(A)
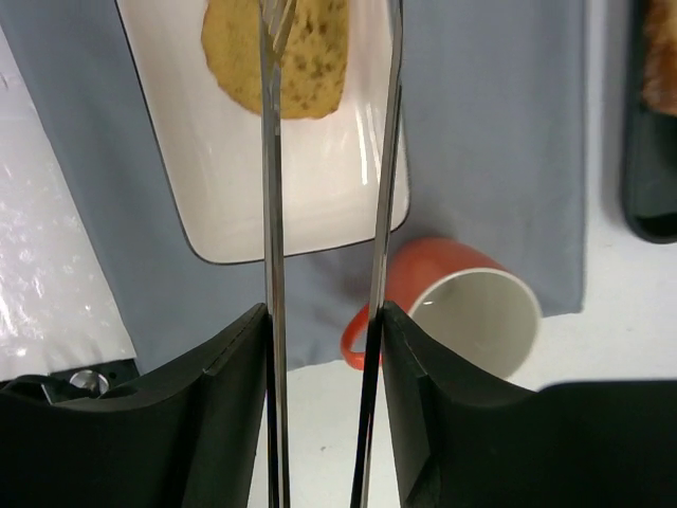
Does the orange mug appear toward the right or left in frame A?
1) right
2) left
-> 1
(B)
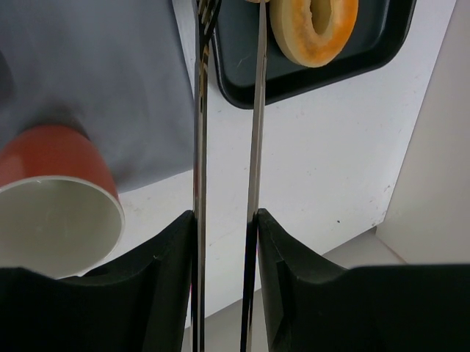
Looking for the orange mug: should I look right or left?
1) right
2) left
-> 2
